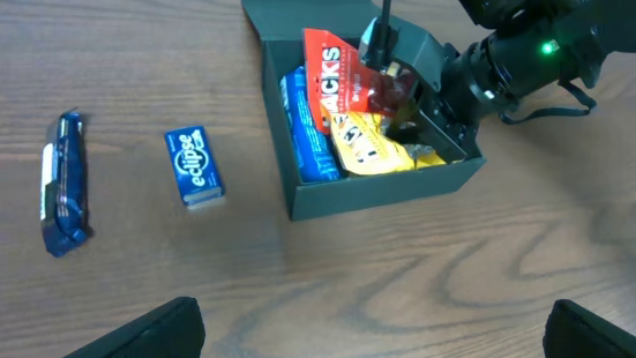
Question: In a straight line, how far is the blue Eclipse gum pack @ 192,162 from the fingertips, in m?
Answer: about 0.33 m

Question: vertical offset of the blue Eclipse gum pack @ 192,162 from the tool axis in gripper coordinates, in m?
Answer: down by 0.07 m

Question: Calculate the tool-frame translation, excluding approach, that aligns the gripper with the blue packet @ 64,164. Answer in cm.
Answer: left by 28 cm; down by 6 cm

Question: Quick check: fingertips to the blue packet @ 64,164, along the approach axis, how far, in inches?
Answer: about 10 in

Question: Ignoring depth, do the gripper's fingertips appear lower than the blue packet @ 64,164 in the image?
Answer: yes

